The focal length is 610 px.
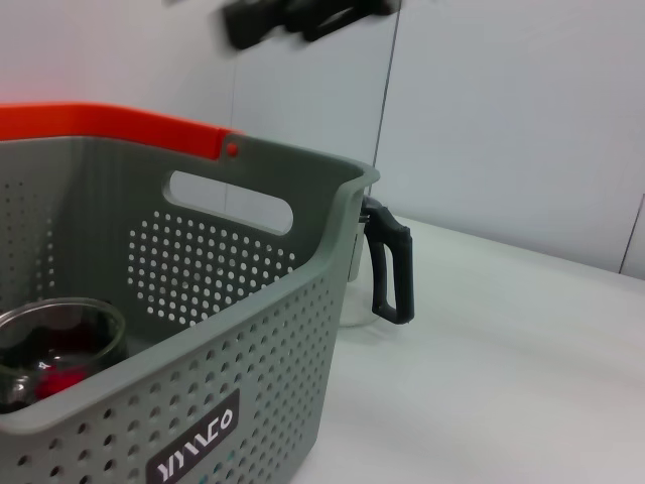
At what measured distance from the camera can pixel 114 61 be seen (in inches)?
19.77

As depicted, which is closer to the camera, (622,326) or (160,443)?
(160,443)

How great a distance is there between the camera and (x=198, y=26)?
1.882ft

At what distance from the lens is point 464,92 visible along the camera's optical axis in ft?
2.92

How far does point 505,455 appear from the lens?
44.3 centimetres

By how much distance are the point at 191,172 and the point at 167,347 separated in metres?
0.25

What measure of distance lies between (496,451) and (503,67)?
1.927ft

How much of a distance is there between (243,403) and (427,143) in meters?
0.72

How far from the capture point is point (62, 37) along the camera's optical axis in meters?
0.46

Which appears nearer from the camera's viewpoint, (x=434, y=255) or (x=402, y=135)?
(x=434, y=255)

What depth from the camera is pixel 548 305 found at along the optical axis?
71.6 centimetres

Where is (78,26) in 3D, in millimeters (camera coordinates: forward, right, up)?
(464, -178, 165)

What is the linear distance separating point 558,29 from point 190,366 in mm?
764

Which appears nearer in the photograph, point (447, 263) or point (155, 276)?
point (155, 276)

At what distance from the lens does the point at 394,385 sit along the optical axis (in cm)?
51.1

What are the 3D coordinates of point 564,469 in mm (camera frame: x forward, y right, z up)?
(437, 176, -157)

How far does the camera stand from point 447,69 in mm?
892

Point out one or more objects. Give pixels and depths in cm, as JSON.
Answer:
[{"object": "bin", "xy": [252, 333], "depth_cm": 27.4}]
